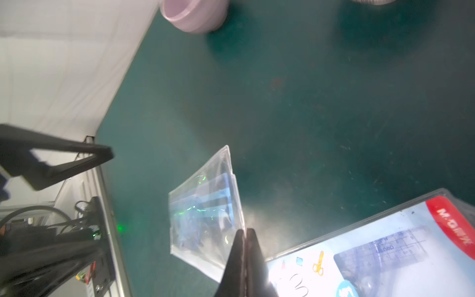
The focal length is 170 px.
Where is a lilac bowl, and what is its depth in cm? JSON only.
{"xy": [197, 16], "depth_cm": 24.0}
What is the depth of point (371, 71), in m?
0.169
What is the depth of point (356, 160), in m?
0.163
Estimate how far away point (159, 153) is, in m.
0.325
